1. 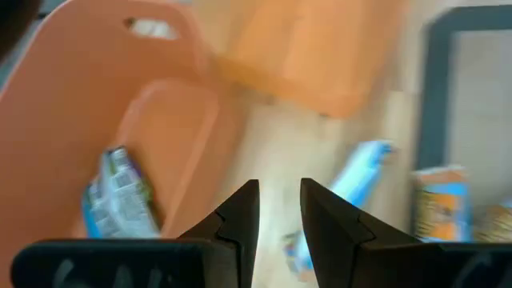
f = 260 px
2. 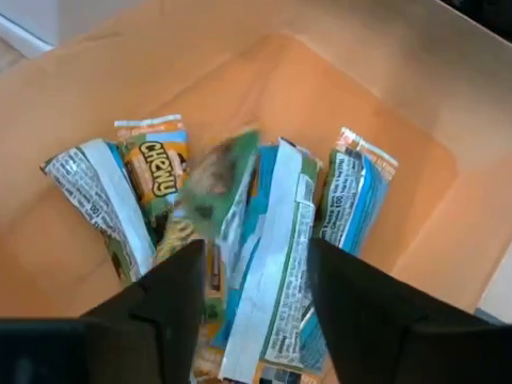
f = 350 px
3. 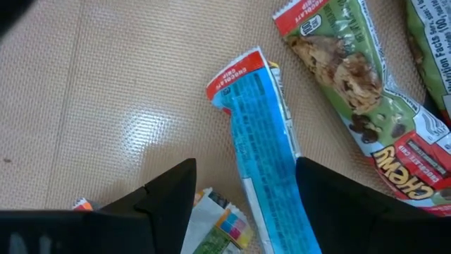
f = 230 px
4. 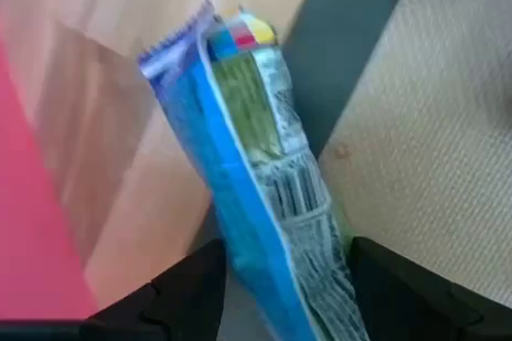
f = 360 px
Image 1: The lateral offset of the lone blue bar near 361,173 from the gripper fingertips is 7 cm to the right.
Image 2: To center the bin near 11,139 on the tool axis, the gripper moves 11 cm to the left and 3 cm up.
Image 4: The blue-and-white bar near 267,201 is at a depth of 9 cm.
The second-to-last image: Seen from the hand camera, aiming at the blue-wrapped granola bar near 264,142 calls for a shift up.
